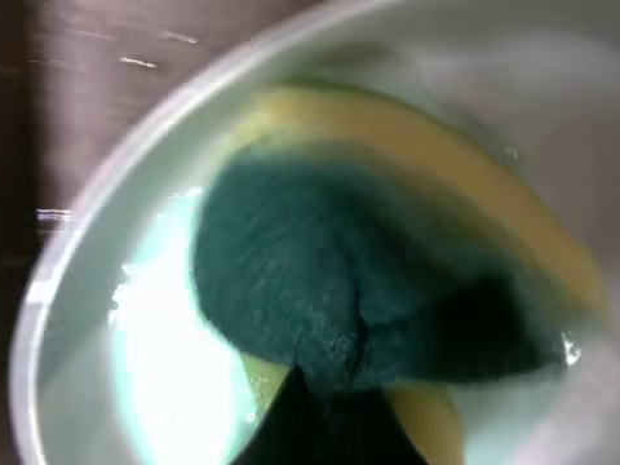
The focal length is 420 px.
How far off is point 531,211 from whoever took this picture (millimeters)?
94 millimeters

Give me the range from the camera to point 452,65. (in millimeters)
84 millimeters

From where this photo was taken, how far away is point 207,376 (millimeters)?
100 millimeters

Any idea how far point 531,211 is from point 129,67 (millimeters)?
89 millimeters

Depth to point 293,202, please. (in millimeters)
83 millimeters

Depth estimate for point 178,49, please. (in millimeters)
76 millimeters

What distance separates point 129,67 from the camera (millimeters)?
76 millimeters

